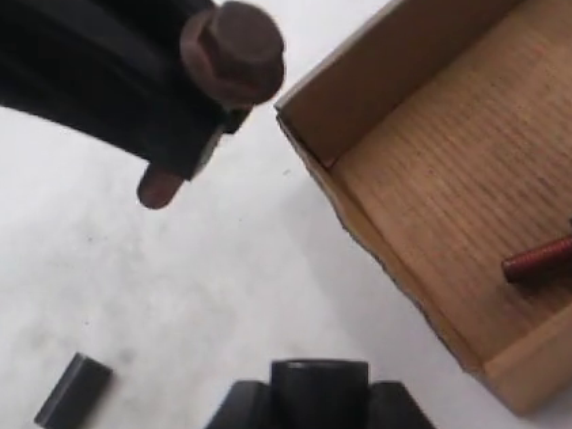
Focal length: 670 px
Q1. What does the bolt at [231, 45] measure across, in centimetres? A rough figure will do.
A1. 2cm

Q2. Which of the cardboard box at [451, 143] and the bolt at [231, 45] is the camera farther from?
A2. the cardboard box

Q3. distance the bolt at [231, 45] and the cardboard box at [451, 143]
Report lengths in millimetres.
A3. 173mm

